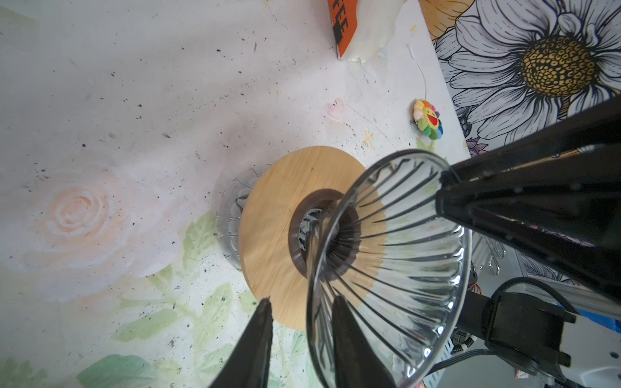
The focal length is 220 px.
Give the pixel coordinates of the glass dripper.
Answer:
[396, 255]

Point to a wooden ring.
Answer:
(275, 235)

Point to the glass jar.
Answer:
(228,218)

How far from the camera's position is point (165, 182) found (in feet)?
0.663

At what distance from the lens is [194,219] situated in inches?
8.35

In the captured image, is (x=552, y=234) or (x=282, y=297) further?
(x=282, y=297)

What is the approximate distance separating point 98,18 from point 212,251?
0.213 meters

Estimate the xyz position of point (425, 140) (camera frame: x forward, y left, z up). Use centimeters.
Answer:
(39.6, -22.3, 7.8)

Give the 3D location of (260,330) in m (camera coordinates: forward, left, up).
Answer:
(0.073, 0.014, -0.045)

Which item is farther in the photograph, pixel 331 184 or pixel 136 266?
pixel 136 266

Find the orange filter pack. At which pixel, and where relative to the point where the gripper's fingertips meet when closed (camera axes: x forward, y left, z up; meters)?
(343, 30), offset (0.192, -0.054, 0.242)

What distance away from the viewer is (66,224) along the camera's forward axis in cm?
17.0

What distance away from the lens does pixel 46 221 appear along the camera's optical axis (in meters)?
0.165

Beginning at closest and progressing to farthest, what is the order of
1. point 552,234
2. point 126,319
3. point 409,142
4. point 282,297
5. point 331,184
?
point 552,234 → point 282,297 → point 331,184 → point 126,319 → point 409,142

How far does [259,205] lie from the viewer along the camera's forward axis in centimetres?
13.3

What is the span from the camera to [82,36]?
17.9cm

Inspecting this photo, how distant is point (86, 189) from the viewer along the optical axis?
17.6 centimetres

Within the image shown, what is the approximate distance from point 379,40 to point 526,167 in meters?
0.254

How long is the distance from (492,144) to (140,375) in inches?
27.50

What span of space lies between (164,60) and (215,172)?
0.108m

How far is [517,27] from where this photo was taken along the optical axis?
0.381 m
